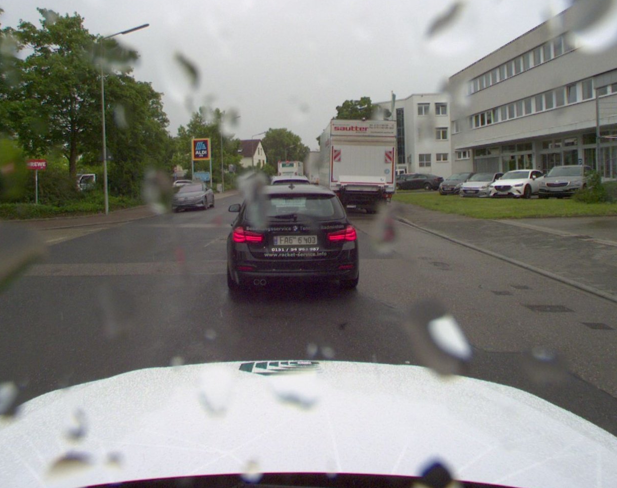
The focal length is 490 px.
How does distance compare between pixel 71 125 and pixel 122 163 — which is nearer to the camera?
pixel 71 125

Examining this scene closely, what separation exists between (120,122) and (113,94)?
236 cm

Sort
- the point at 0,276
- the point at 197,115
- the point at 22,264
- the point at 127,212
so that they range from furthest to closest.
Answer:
the point at 197,115 → the point at 127,212 → the point at 22,264 → the point at 0,276

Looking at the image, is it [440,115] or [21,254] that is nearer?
[21,254]

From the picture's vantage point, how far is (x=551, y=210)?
16.1 meters

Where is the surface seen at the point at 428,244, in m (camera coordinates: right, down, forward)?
(2.65, -0.04, 11.36)

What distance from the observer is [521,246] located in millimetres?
10986

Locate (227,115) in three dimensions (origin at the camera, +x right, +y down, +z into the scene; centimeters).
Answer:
(-1139, -1771, 6563)

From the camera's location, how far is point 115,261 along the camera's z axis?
9083 mm

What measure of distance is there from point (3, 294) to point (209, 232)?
752cm

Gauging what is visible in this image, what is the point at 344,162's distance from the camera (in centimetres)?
1896

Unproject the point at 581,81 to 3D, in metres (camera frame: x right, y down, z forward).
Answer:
(18.43, -10.97, 33.47)

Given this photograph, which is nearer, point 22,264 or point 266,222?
point 266,222

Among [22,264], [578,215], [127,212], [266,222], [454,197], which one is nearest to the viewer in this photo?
[266,222]

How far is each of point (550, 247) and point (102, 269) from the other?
29.2 ft

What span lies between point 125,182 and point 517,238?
22720 mm

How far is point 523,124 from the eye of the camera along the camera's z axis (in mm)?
41061

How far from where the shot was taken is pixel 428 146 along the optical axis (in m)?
71.0

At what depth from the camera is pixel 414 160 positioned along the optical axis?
71.3m

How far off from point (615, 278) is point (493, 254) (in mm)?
2610

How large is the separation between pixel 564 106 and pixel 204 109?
4525 centimetres

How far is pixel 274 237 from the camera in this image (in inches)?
224

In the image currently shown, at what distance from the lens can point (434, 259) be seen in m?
9.29
